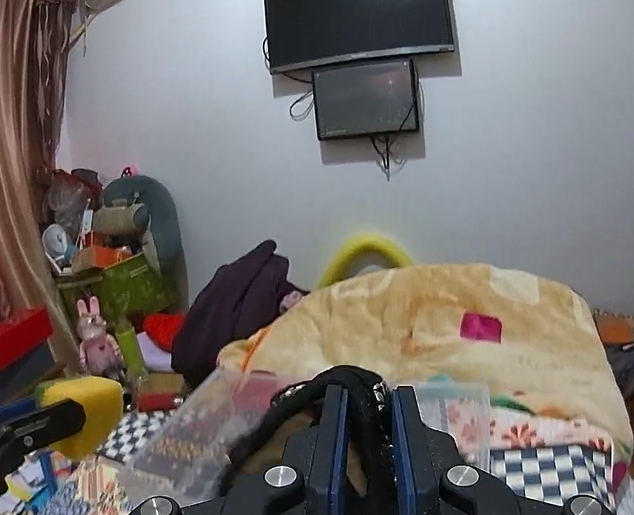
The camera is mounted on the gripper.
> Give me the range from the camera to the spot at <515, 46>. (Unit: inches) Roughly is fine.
Approx. 50 inches
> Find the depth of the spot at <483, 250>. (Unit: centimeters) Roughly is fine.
Approx. 153 centimeters
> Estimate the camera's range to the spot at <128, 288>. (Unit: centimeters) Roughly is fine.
Approx. 162 centimeters
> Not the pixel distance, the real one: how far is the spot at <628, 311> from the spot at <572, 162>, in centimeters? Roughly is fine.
Approx. 73 centimeters
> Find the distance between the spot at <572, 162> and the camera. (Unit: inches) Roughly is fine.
Approx. 52 inches
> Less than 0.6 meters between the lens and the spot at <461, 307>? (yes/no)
No
